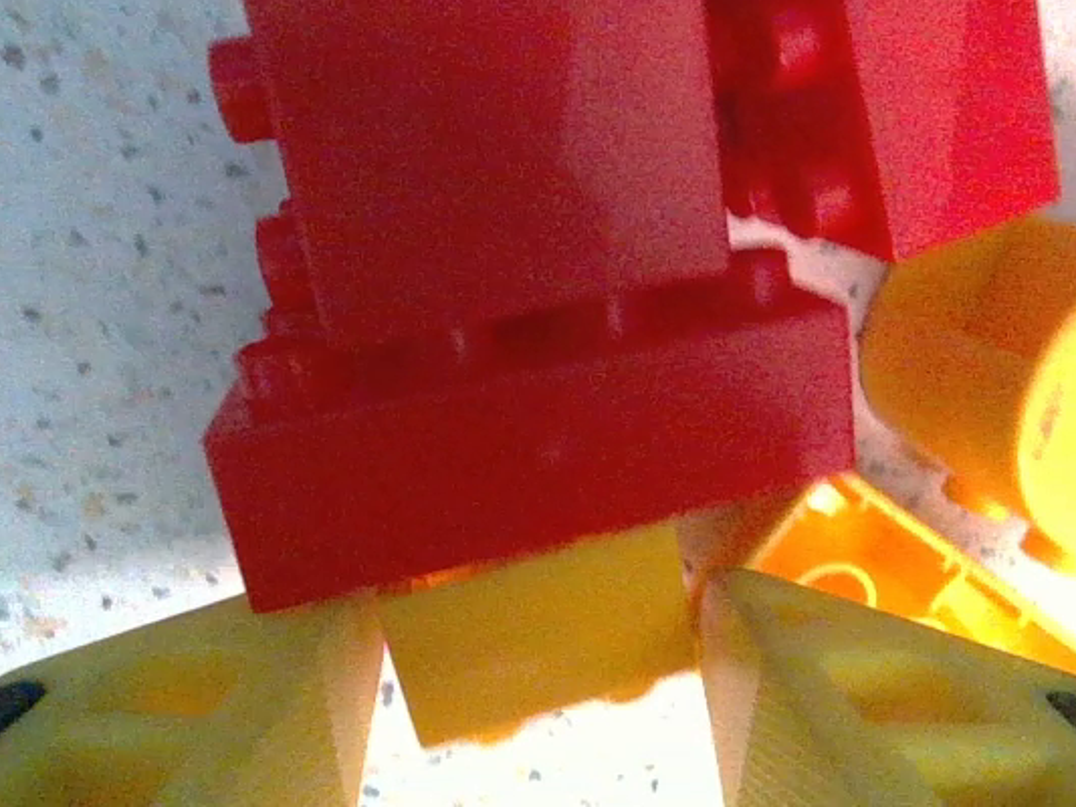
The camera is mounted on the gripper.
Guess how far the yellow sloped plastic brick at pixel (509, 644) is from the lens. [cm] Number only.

8.1

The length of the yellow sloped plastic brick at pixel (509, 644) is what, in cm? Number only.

3.1

